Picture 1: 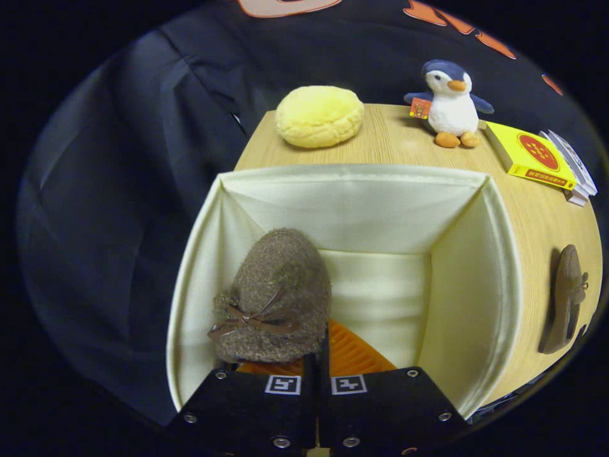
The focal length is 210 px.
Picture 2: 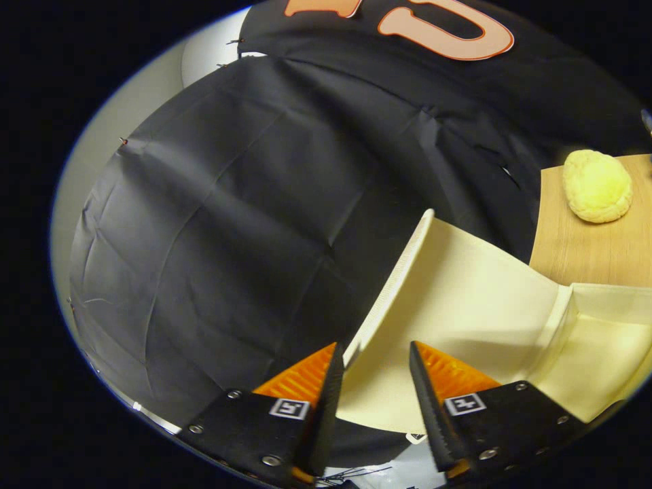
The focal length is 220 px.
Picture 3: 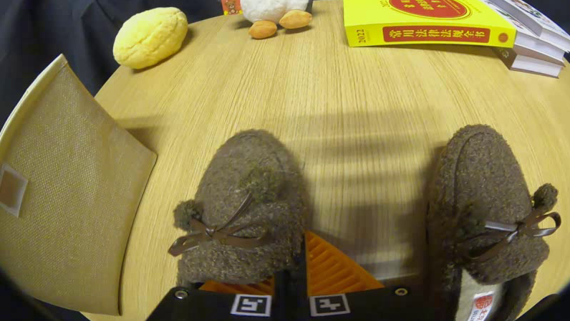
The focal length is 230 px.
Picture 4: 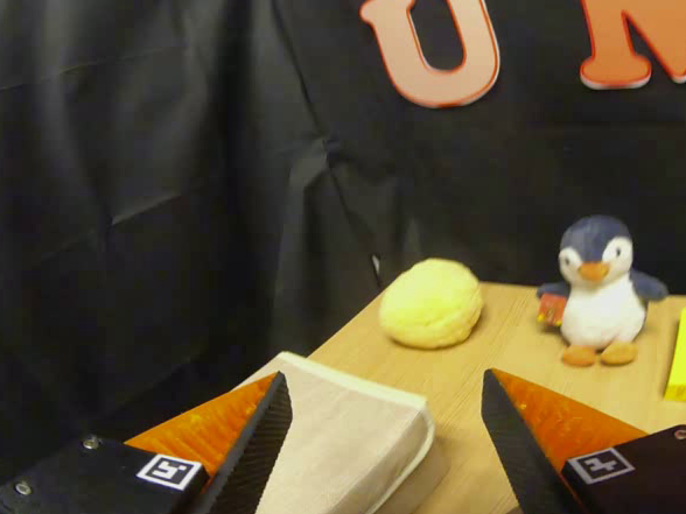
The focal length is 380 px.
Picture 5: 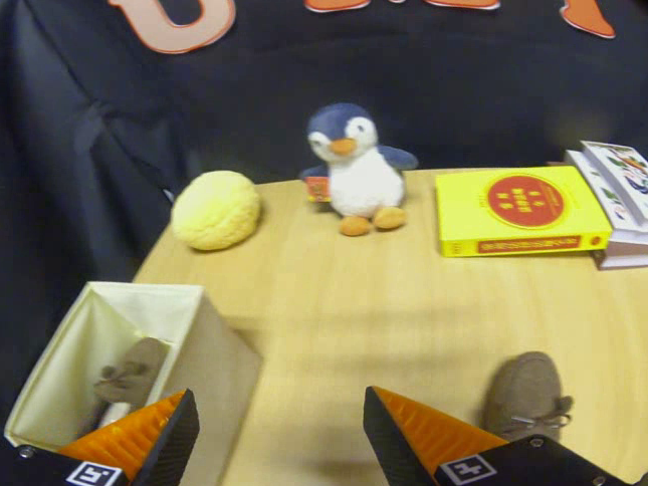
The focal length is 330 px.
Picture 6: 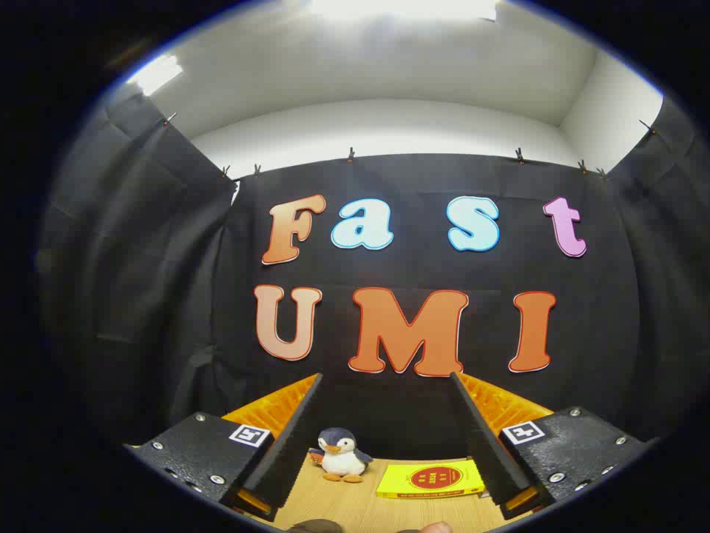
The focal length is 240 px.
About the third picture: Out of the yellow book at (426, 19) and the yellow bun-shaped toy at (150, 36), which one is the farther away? yellow bun-shaped toy
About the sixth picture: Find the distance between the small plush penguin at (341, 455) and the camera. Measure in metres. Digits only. 0.478
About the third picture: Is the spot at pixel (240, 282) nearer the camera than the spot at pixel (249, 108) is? Yes
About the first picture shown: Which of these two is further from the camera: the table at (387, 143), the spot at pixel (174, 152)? spot at pixel (174, 152)
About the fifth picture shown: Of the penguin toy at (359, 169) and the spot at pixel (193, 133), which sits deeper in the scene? spot at pixel (193, 133)
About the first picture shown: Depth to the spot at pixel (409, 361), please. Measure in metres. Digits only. 0.176
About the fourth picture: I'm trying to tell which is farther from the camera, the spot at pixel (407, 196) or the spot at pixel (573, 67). spot at pixel (407, 196)
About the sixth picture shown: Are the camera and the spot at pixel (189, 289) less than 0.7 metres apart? No
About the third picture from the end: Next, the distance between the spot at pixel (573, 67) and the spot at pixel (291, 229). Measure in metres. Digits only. 0.810
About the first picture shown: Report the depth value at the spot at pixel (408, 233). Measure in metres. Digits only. 0.186
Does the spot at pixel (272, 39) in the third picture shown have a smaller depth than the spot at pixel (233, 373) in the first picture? No
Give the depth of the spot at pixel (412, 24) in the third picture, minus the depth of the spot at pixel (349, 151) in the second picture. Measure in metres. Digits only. -0.414
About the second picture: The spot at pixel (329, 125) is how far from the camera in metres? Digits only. 0.637
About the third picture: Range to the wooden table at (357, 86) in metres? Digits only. 0.250
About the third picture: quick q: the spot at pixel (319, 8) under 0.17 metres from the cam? No
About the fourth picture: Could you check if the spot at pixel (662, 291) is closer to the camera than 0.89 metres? Yes
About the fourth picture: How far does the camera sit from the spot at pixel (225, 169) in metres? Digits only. 0.917
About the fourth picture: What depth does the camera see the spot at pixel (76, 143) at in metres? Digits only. 0.657
